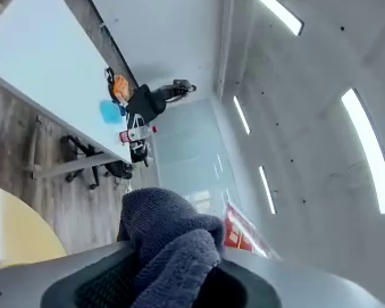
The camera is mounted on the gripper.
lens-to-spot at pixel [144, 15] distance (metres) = 3.07
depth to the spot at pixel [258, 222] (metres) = 5.06
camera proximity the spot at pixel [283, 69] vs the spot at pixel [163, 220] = spot at pixel [163, 220]
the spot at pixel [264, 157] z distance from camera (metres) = 5.58
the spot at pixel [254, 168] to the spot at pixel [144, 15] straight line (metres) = 5.21
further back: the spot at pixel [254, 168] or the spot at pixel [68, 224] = spot at pixel [254, 168]
